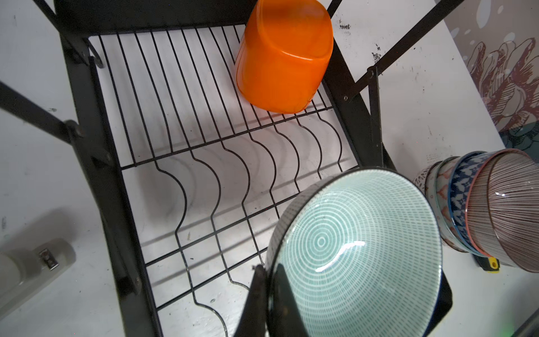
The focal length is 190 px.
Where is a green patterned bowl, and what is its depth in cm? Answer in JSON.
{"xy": [356, 247], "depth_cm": 14.2}
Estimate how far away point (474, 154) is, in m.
0.225
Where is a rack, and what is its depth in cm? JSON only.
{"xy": [167, 128], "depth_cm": 21.2}
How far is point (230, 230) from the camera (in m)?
0.215
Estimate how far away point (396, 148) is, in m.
0.331
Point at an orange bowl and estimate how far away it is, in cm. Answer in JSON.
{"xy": [287, 40], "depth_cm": 18.3}
